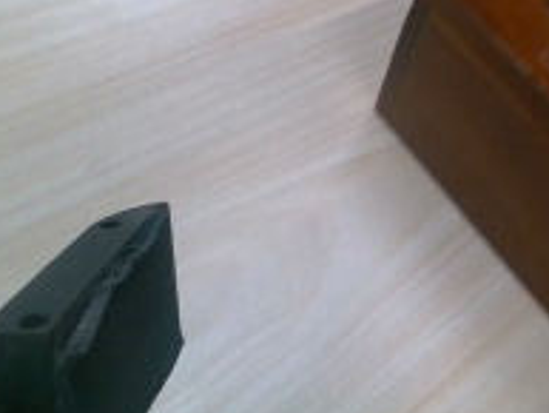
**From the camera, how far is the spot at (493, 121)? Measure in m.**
0.164

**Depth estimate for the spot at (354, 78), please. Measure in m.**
0.217

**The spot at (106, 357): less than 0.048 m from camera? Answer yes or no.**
No

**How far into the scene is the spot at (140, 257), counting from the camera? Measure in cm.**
8.3

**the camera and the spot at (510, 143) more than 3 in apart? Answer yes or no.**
Yes

